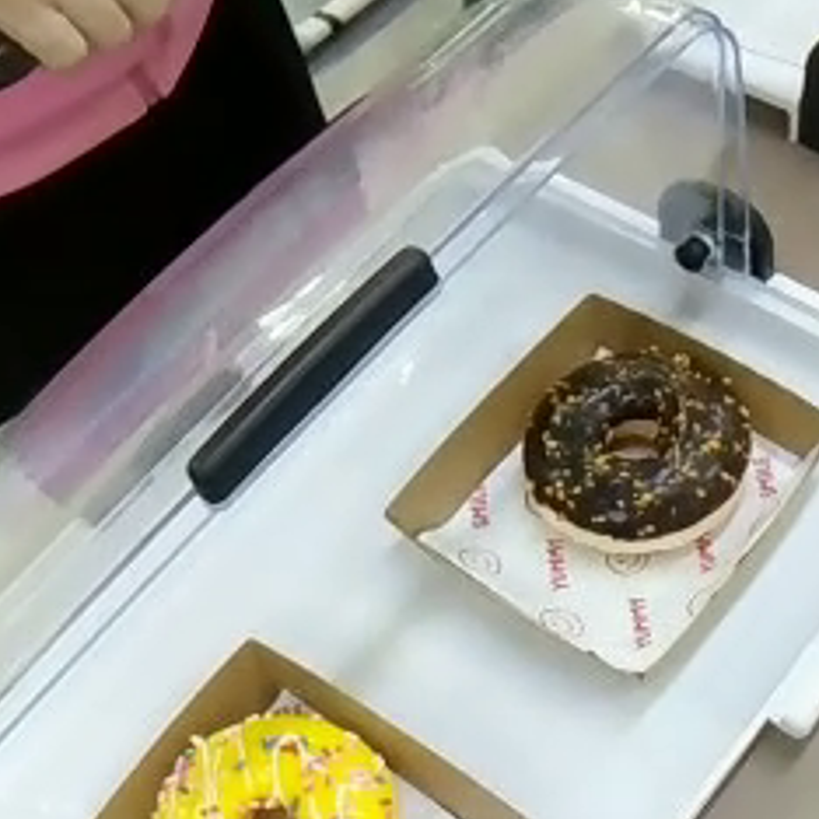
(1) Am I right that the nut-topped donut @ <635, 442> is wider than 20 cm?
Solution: nope
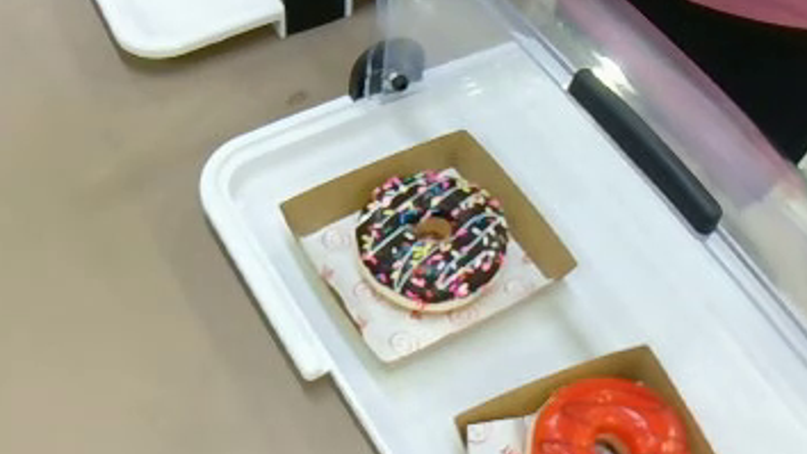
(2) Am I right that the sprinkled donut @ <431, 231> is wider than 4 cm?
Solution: yep
